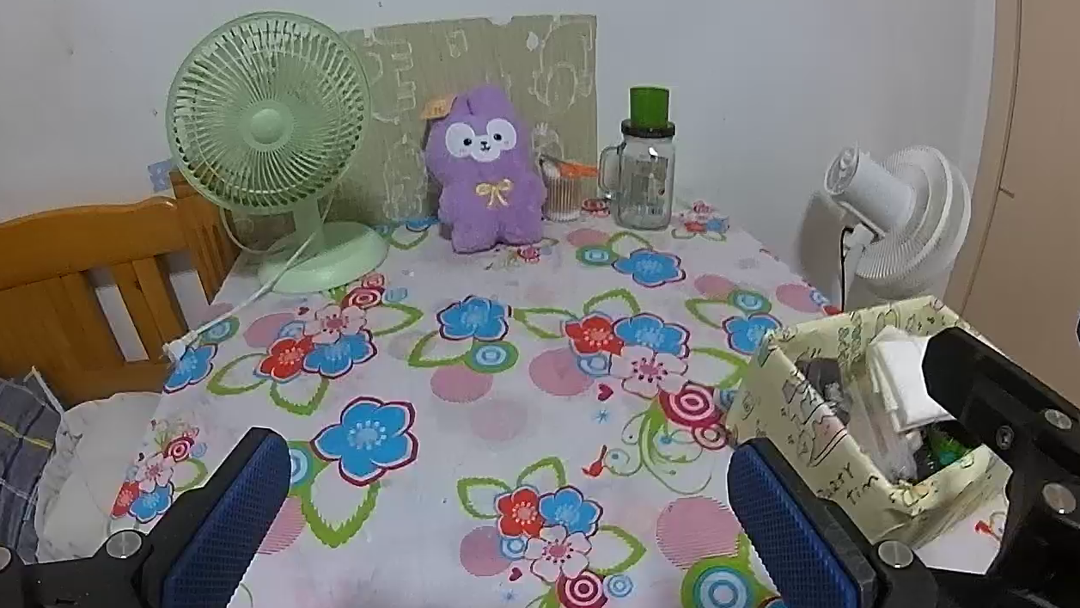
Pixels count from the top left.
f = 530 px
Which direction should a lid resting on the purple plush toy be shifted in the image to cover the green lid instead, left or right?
right
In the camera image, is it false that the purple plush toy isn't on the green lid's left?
yes
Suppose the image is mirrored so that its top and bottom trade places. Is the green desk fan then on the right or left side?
left
